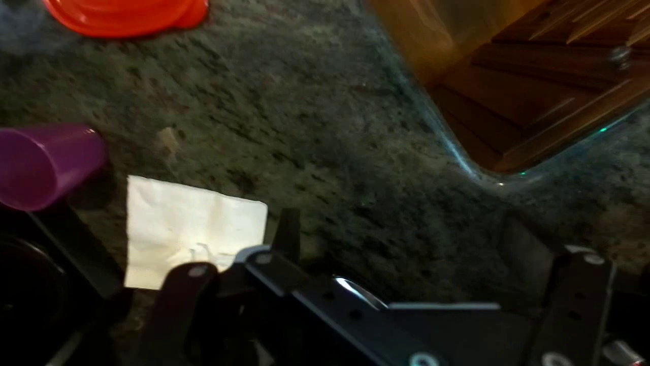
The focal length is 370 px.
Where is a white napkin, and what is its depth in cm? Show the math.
Position in the image: (196, 218)
Edge pixels: (126, 231), (261, 244)
Span in pixels = sqrt((261 - 126)^2 + (244 - 231)^2) = 136 px
True span: about 15.8 cm
Distance = focal length * true span / span in pixels = 370 * 15.8 / 136 = 43.0 cm
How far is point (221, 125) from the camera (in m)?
0.391
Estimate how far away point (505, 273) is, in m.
0.430
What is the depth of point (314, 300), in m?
0.089
